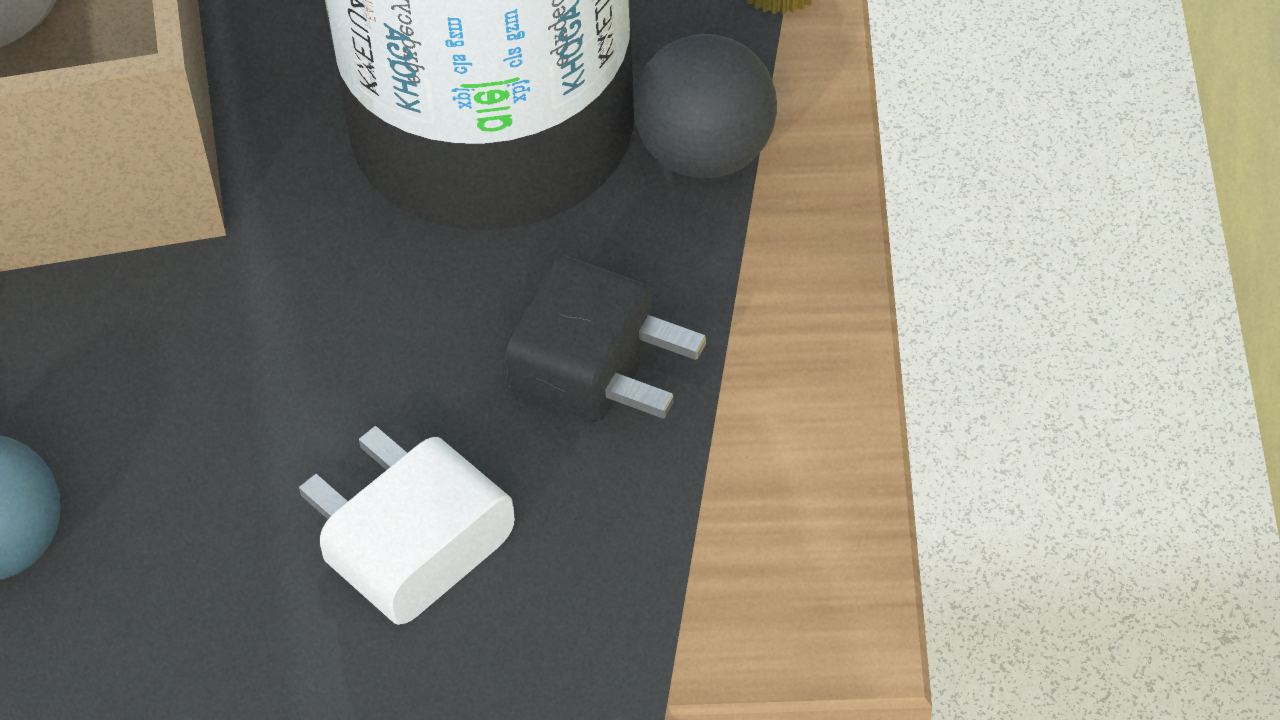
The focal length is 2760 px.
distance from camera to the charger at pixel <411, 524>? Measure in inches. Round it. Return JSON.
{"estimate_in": 29}
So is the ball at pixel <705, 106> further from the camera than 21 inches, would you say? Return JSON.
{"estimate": true}
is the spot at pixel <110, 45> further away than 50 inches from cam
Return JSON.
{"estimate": false}
